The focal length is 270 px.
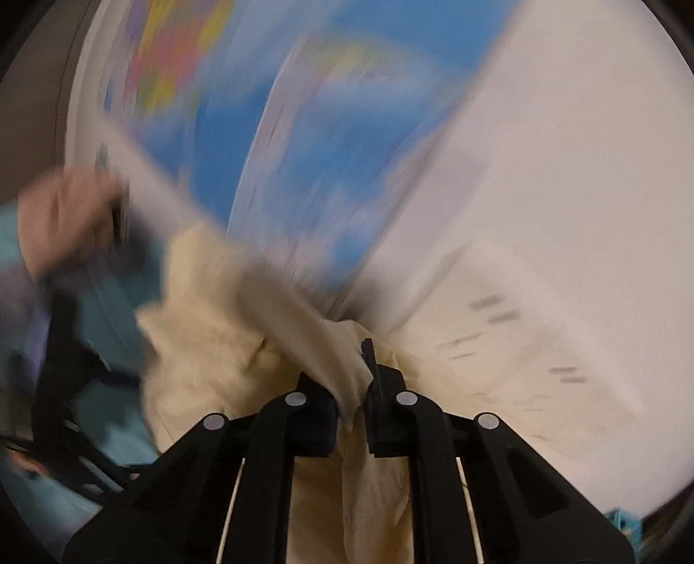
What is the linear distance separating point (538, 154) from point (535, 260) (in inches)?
2.99

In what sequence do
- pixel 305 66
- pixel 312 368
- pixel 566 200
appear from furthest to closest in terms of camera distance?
pixel 305 66
pixel 566 200
pixel 312 368

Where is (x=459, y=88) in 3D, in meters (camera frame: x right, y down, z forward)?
(0.078, -0.137, 0.135)

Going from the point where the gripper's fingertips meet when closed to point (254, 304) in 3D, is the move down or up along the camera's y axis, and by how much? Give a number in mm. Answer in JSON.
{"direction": "up", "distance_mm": 27}

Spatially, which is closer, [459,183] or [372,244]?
[459,183]

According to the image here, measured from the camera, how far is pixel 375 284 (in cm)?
21.8

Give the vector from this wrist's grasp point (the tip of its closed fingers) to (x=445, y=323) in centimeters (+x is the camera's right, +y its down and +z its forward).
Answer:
(7.7, -0.5, 7.2)

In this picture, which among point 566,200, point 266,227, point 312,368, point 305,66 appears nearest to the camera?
point 312,368

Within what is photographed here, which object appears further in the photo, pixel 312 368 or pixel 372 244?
pixel 372 244

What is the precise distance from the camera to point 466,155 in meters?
0.154

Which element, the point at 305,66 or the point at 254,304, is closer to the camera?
the point at 254,304

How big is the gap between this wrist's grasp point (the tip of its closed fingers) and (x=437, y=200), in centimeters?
12.3

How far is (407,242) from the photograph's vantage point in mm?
195

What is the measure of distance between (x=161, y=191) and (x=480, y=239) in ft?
1.453

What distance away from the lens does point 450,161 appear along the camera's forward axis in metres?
0.160

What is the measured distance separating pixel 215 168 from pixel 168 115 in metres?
0.174

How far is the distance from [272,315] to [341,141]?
0.149 m

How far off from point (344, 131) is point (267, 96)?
0.096 m

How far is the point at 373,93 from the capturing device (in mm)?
162

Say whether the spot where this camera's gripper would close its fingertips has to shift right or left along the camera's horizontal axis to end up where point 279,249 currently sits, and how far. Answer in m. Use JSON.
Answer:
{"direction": "left", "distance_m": 0.068}

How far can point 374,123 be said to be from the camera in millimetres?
172

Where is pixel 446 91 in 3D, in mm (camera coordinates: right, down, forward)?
(69, -135, 141)

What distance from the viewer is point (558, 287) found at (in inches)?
5.94

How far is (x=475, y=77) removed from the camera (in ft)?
0.416

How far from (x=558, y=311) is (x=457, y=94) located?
0.573 feet

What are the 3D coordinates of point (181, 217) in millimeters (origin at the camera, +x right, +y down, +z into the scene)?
(-240, -96, 321)

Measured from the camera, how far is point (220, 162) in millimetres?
252
